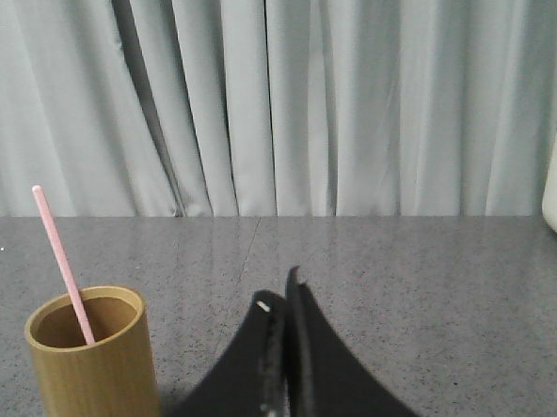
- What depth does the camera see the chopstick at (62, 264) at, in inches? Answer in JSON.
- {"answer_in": 14.1}
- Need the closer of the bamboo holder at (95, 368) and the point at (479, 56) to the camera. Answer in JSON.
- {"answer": "bamboo holder at (95, 368)"}
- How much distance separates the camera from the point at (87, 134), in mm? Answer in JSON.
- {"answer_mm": 817}
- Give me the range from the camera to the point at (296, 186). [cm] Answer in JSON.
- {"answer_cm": 82.8}
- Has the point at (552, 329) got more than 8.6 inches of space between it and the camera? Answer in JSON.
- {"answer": true}
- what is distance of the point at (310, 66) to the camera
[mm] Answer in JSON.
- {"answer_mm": 767}
